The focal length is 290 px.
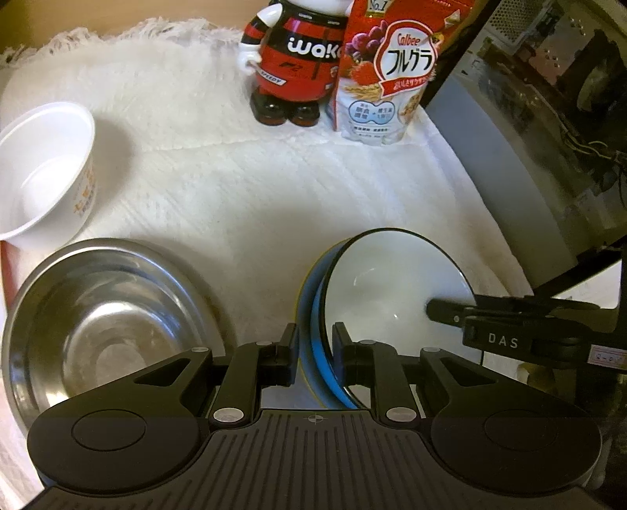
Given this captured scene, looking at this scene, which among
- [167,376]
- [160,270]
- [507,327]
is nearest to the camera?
[167,376]

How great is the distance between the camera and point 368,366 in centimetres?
9.6

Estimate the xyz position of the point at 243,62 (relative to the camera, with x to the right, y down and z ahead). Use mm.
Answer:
(-75, -205, 251)

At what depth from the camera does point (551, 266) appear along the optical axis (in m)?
0.27

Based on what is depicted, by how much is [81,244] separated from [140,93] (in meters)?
0.21

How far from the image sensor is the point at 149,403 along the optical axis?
0.189 feet

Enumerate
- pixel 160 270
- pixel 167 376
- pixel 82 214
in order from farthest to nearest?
pixel 82 214, pixel 160 270, pixel 167 376

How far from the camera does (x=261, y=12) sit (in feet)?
0.70

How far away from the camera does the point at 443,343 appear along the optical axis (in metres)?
0.20

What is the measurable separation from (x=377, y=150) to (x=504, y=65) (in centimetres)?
25.9

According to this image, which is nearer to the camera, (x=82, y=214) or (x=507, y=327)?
(x=507, y=327)

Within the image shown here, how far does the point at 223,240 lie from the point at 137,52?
26.6 cm

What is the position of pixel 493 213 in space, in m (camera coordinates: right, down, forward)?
(0.241, -0.060, 0.342)

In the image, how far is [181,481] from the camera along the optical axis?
0.04 m

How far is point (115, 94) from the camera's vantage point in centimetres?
23.7

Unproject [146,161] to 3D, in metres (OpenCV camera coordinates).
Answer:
(-0.179, -0.102, 0.261)

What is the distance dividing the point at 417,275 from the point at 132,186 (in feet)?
0.90

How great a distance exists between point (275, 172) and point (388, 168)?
0.503 feet

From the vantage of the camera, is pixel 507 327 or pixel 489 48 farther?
pixel 489 48

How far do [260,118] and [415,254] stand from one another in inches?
10.26

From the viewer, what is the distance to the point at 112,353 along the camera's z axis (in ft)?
0.59

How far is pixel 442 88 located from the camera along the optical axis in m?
0.37
